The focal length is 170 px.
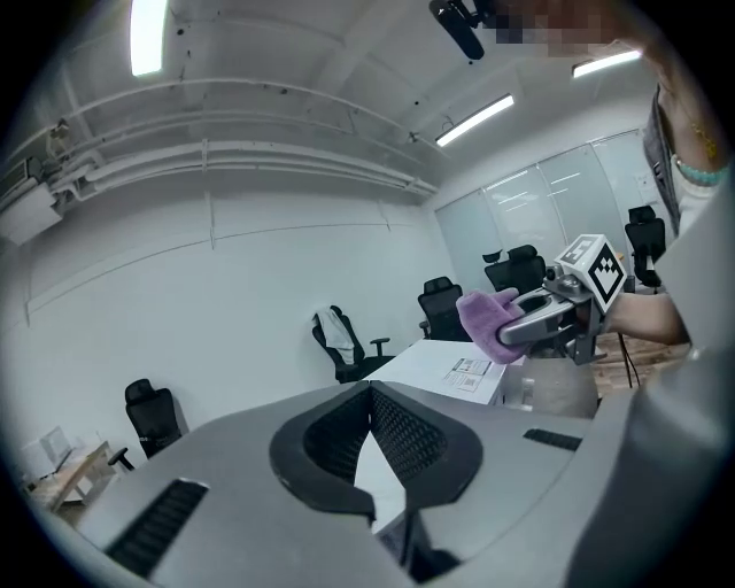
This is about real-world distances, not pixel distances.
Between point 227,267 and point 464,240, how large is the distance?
376.0 centimetres

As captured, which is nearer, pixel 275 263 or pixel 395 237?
pixel 275 263

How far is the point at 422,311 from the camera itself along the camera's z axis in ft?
9.58

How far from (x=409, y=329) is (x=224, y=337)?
240.1 centimetres

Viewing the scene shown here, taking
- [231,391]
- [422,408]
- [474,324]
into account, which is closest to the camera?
[422,408]

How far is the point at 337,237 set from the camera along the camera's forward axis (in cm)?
217.1

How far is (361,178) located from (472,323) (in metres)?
2.56

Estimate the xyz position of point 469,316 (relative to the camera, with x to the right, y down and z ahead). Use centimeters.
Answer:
(12.0, 2.3, 18.7)

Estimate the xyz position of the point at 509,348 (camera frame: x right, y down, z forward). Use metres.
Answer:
(0.183, 0.067, 0.182)

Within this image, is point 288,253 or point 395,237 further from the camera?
point 395,237

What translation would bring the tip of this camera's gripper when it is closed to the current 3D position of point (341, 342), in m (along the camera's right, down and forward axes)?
(-0.273, 0.430, 1.651)

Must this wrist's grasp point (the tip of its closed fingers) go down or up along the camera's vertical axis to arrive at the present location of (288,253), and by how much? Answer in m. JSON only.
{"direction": "up", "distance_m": 0.528}

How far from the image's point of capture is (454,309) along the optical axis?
185.4 centimetres

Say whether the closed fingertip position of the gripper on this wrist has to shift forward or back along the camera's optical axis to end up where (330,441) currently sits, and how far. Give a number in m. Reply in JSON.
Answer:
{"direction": "back", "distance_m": 0.033}

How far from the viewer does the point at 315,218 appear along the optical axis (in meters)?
2.03

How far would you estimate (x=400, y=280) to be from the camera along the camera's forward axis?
271.5 cm

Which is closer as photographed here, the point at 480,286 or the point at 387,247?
the point at 387,247

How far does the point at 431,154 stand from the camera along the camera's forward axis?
2.93 metres

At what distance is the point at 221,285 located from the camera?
4.414 feet

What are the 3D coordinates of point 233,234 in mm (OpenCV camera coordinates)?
(-1352, -627, 1454)

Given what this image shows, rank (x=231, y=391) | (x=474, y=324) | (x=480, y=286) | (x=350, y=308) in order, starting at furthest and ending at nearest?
(x=480, y=286), (x=350, y=308), (x=231, y=391), (x=474, y=324)

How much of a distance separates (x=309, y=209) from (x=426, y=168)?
9.251 ft

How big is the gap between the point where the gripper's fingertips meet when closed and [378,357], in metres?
1.93

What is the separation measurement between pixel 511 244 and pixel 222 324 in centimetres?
420.3

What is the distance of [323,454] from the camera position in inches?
2.83

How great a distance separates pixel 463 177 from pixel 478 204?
61.9 cm

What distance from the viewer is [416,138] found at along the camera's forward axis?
170.2 cm
